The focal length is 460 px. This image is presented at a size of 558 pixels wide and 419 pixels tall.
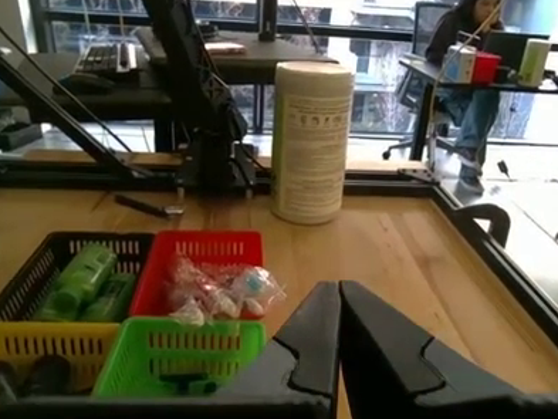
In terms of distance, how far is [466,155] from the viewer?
3090 mm

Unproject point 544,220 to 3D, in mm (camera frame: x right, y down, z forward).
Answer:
(1617, 69, 2701)

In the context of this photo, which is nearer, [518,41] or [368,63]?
[518,41]

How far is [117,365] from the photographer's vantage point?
33.2cm

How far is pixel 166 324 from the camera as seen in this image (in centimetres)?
36.4

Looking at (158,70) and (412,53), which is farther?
(412,53)

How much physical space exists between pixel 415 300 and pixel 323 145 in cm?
23.3

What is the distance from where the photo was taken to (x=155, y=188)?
2.422 ft

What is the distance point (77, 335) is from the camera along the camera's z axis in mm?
362

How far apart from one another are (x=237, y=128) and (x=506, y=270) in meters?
0.43

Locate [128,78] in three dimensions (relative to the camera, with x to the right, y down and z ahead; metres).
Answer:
(-0.362, -0.315, 1.129)

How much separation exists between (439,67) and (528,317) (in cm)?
251.8

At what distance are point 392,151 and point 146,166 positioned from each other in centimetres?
285.6

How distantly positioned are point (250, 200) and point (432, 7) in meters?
3.02

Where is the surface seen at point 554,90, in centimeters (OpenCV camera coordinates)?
(143.2, -62.0, 231.0)

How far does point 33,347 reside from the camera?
36.2cm

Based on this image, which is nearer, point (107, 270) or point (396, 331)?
point (396, 331)

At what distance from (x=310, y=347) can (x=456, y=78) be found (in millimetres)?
2534

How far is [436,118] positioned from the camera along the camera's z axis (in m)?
3.09

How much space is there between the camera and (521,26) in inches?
130.60

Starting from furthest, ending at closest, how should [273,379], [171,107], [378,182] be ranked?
[171,107] > [378,182] > [273,379]

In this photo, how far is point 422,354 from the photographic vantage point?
0.221 feet

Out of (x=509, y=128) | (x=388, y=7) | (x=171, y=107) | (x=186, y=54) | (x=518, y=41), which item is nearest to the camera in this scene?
(x=186, y=54)
